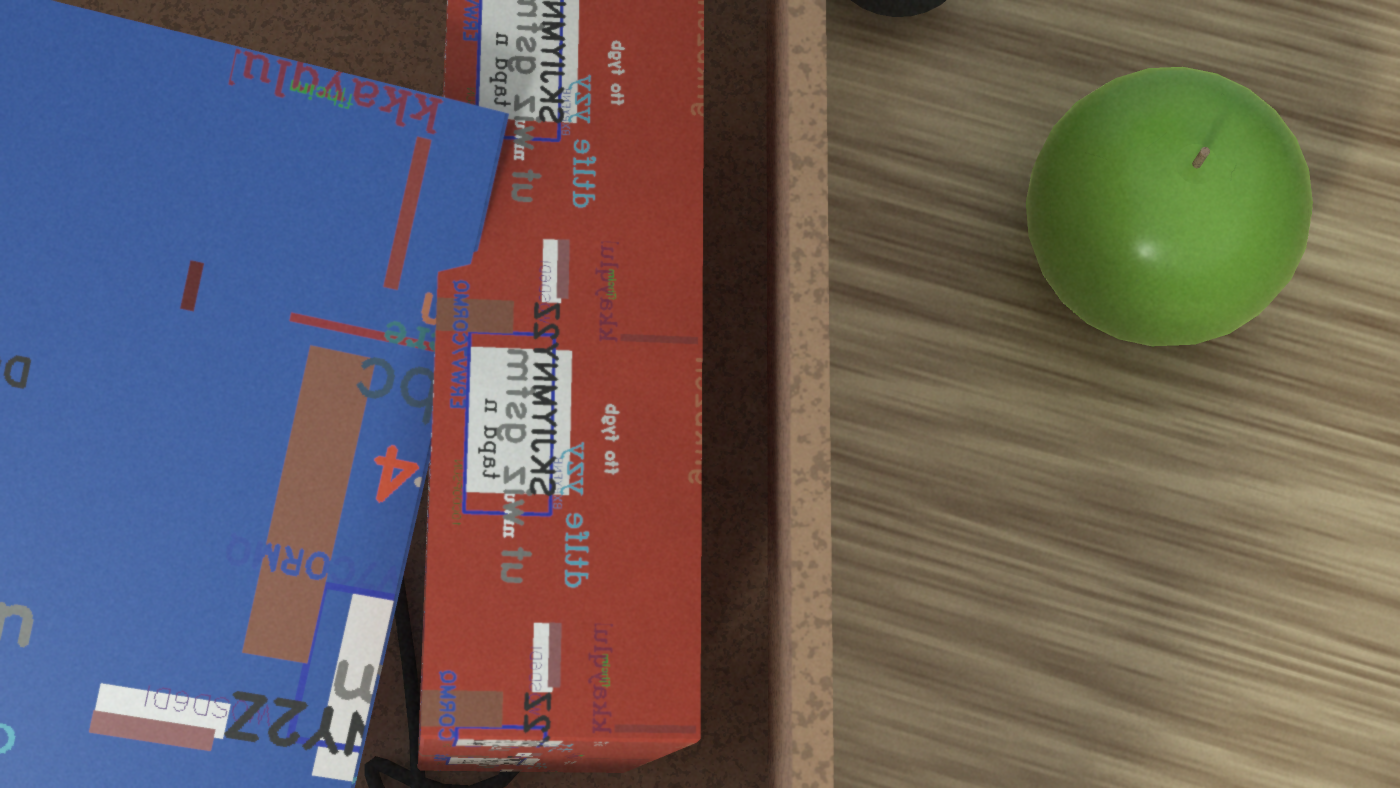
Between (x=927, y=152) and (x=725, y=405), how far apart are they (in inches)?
4.12

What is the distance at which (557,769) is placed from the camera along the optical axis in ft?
1.846

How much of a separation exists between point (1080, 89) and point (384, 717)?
0.292m

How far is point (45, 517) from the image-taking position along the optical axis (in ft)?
1.437

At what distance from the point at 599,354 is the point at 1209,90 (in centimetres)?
21.3

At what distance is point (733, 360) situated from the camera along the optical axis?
61.2 centimetres

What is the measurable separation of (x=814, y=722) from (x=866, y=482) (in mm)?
238

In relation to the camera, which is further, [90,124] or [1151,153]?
[1151,153]

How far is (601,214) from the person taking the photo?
1.505 ft

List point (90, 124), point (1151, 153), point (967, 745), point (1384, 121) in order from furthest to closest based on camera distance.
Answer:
1. point (1384, 121)
2. point (967, 745)
3. point (1151, 153)
4. point (90, 124)

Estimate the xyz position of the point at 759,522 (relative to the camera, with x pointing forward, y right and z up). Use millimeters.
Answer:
(601, 18, -39)

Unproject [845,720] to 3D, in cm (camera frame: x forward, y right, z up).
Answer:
(59.0, 4.3, -9.7)

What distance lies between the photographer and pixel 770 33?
0.575 m

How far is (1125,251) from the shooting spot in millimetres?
554

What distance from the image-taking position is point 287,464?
0.449 m

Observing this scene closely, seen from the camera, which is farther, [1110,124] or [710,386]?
[710,386]

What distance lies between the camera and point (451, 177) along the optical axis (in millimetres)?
448
